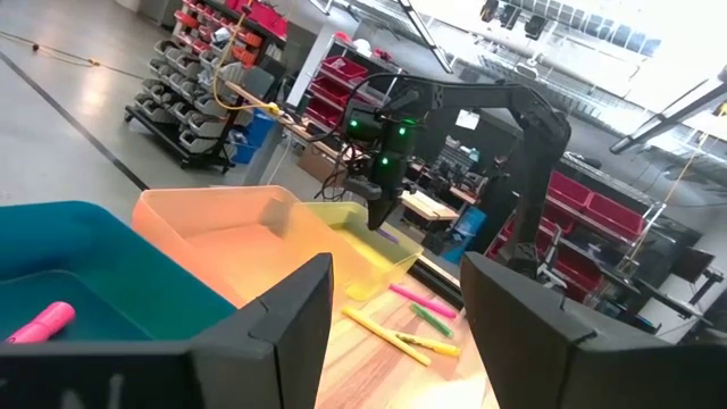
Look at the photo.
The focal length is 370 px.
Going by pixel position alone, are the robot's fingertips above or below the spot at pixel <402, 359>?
Above
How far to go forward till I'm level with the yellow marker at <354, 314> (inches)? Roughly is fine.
13 in
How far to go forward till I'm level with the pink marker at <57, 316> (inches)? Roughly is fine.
5 in
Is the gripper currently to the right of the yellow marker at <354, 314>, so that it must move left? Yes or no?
Yes
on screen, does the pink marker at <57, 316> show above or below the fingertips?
Below
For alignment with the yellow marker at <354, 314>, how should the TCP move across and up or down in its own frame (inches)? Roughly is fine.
1 in left, 10 in down
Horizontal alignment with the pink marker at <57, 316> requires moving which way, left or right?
Left
